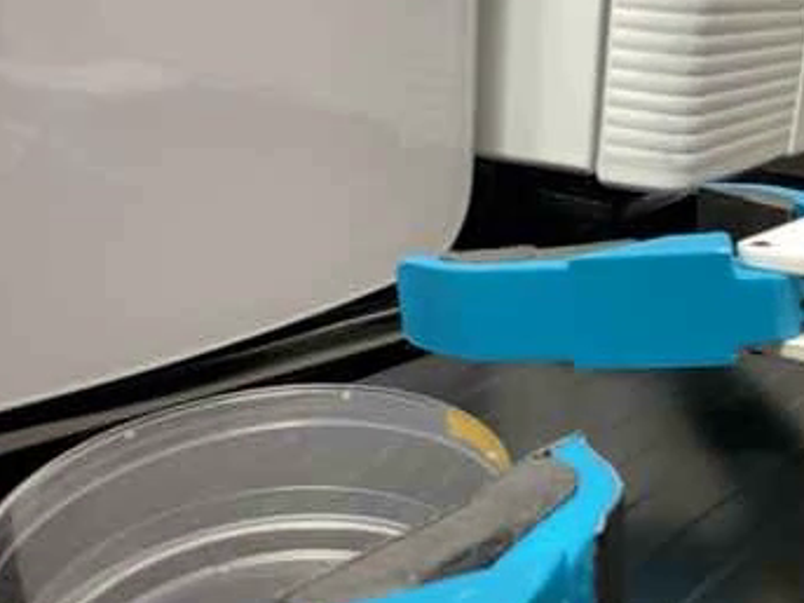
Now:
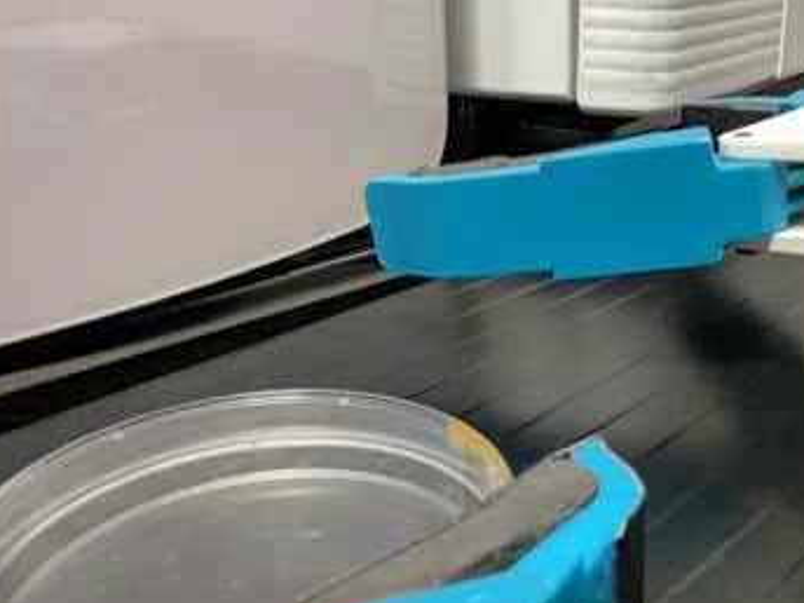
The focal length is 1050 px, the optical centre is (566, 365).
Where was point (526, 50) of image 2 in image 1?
[551, 120]
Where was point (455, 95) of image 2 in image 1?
[479, 158]
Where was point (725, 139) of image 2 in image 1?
[744, 246]
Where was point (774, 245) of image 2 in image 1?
[785, 350]
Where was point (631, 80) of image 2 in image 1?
[651, 156]
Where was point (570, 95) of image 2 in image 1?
[590, 167]
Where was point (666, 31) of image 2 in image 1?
[688, 112]
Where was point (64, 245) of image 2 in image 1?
[104, 306]
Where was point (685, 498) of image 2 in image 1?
[691, 600]
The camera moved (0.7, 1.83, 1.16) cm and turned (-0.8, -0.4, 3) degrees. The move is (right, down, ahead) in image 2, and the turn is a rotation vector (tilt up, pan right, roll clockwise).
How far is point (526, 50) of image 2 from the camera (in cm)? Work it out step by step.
Match in image 1: (551, 120)
Lens distortion: small
Corrected for the turn = (551, 120) rotated by (0.8, 0.4, -3) degrees = (545, 105)
Disparity in y = 105 - 50 = 55 px
Pixels from centre = 105 - 365 = -260 px
Depth = (focal length · move down - pixels from centre · move ahead) / disparity = (1050 · 1.83 - (-260) · 1.16) / 55 = (1921.5 - (-301.6)) / 55 = 2223.1 / 55 = 40.4 cm
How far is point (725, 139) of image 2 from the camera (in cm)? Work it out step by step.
Match in image 1: (744, 246)
Lens distortion: small
Corrected for the turn = (744, 246) rotated by (0.8, 0.4, -3) degrees = (745, 222)
Disparity in y = 222 - 139 = 83 px
Pixels from centre = 222 - 365 = -143 px
Depth = (focal length · move down - pixels from centre · move ahead) / disparity = (1050 · 1.83 - (-143) · 1.16) / 83 = (1921.5 - (-165.88)) / 83 = 2087.38 / 83 = 25.1 cm
